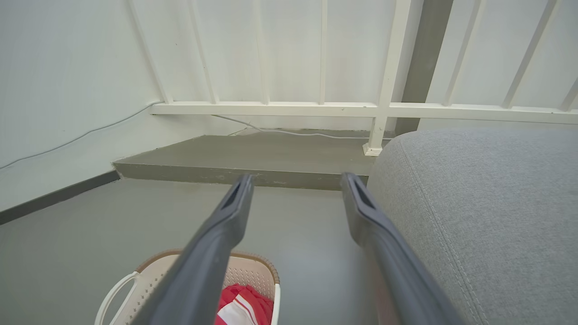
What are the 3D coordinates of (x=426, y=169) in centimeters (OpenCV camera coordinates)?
(20.7, 1.1, 33.0)

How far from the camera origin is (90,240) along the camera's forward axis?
2.089 ft

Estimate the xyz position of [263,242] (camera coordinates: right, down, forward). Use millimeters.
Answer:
(-69, 221, 607)

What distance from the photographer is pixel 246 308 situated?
40.8cm

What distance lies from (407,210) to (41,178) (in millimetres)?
1111

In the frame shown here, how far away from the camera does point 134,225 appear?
2.238ft

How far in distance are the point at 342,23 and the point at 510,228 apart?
32.35 inches

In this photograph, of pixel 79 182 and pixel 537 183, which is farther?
pixel 79 182

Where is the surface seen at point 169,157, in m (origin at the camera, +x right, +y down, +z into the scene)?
(-0.469, -0.017, 0.860)

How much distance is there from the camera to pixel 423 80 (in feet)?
2.701

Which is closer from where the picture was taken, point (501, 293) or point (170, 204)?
point (501, 293)

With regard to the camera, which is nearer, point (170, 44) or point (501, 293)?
point (501, 293)

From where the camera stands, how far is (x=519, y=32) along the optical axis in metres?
0.585

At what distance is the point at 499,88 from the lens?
68.0 centimetres

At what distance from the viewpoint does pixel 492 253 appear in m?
0.205

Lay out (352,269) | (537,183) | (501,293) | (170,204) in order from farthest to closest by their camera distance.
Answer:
(170,204) > (352,269) > (537,183) > (501,293)

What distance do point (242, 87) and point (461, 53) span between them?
2.563ft

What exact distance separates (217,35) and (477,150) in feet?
2.937

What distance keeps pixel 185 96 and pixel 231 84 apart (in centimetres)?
19.4

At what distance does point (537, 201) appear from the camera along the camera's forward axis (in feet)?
0.757

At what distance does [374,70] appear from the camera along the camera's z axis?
0.881m

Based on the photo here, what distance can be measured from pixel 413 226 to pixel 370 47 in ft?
2.543

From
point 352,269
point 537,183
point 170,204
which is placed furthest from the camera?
point 170,204
